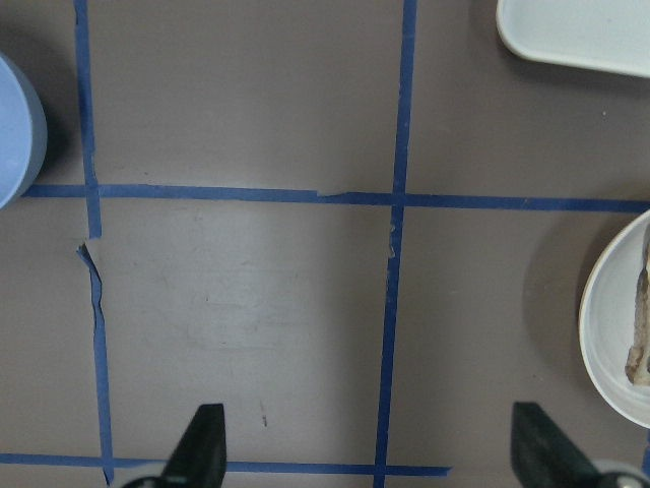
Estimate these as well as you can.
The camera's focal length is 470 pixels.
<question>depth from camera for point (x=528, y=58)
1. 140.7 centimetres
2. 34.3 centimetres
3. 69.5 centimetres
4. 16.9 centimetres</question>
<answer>2</answer>
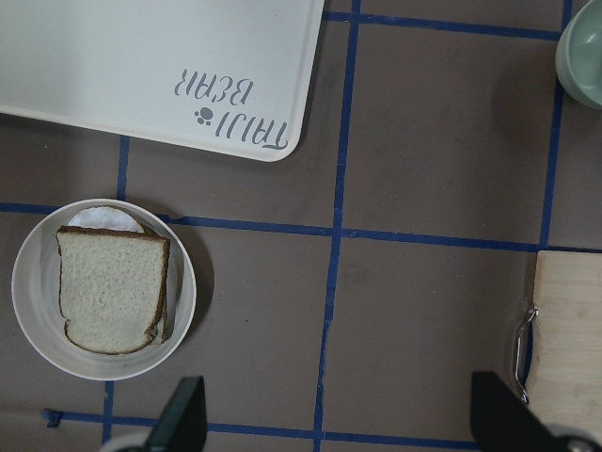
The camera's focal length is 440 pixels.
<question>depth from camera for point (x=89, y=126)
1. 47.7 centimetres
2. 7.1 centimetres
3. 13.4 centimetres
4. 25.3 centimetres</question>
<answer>1</answer>
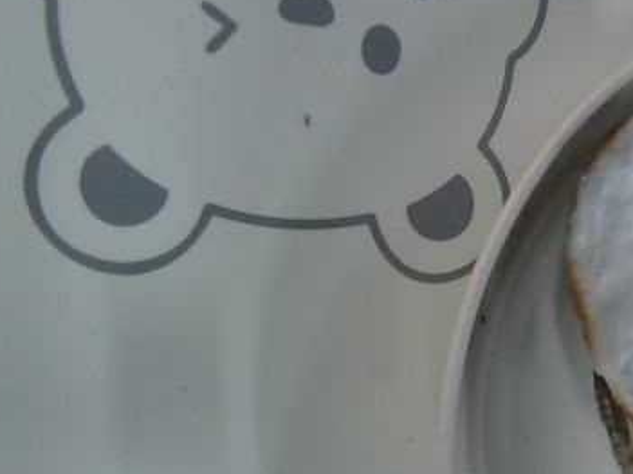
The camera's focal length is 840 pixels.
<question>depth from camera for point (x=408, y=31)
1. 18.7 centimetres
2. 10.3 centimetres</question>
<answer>1</answer>
